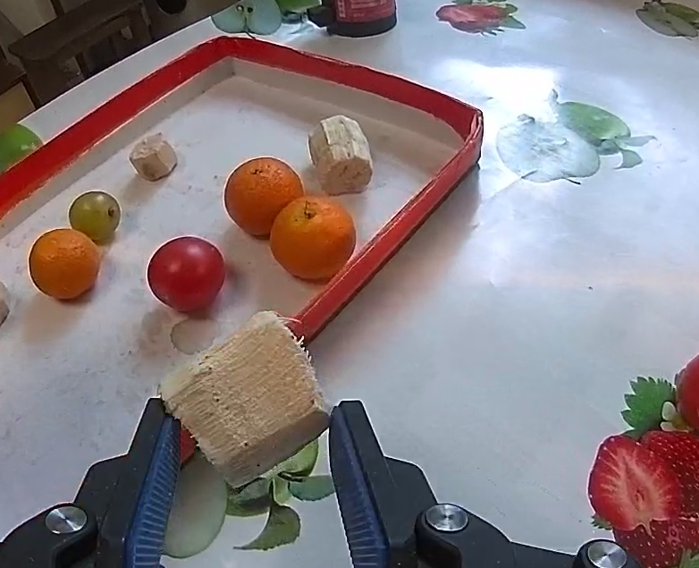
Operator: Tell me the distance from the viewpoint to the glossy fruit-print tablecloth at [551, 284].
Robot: Approx. 23.0 centimetres.
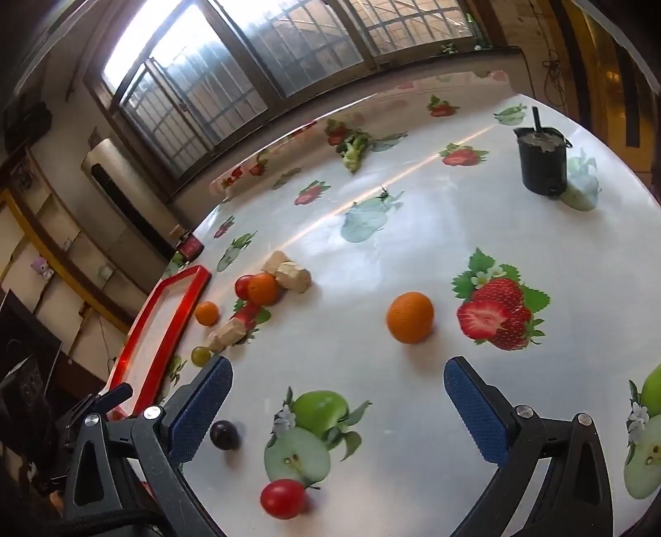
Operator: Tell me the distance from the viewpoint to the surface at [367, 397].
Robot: Approx. 16.8 centimetres.
